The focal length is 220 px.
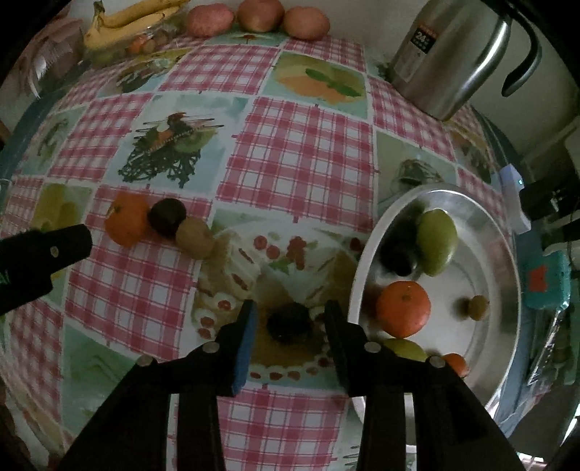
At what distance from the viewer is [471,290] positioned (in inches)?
6.66

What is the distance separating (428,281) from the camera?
6.42 inches

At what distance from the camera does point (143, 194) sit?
147 millimetres

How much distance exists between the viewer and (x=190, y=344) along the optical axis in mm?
129

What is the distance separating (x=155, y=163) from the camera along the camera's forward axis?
155 mm

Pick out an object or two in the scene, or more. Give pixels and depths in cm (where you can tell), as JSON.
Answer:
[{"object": "round silver metal plate", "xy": [508, 261]}, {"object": "dark round plum", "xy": [289, 322], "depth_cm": 11.5}]

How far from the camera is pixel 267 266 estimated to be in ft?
0.489

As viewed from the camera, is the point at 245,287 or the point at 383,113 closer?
the point at 245,287

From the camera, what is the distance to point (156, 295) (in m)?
0.133

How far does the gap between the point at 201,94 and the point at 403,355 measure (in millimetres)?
286

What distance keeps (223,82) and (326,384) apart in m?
0.296

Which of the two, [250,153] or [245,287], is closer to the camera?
[245,287]

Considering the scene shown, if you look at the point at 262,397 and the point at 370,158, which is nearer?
the point at 262,397

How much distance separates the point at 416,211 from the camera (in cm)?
15.5

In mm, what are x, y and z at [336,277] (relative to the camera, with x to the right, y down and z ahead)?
(33, 20, 154)

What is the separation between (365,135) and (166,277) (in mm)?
214

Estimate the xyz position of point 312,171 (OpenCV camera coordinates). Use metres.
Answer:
(0.019, -0.062, 0.170)

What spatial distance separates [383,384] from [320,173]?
0.510 ft
